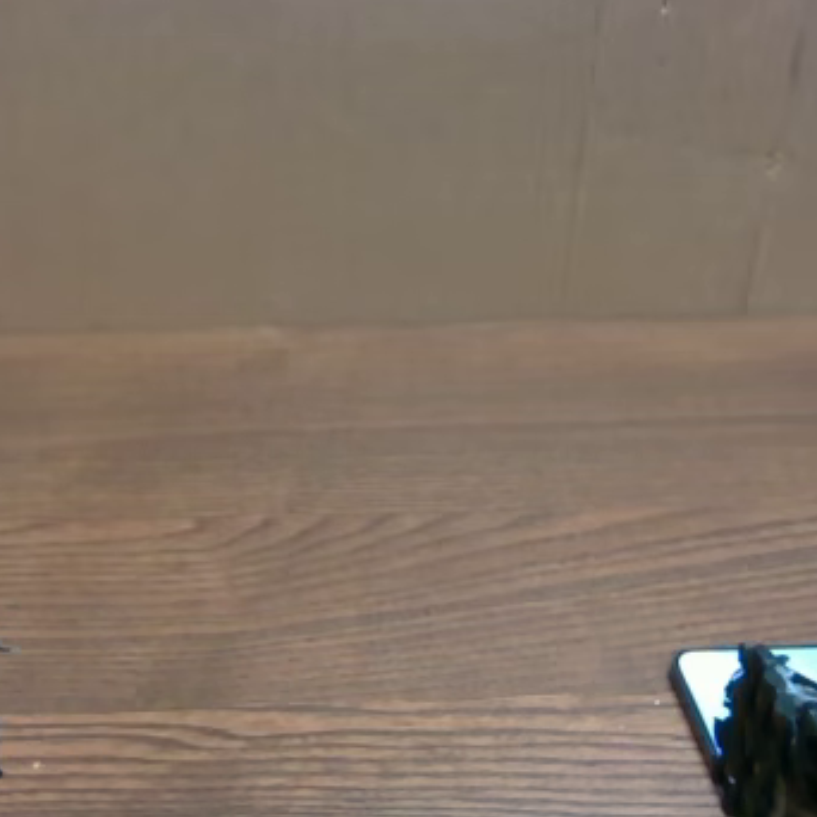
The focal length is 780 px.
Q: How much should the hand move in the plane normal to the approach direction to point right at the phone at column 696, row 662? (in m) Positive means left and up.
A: (-0.132, -0.150)
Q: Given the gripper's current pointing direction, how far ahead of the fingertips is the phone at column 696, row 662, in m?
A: 0.164
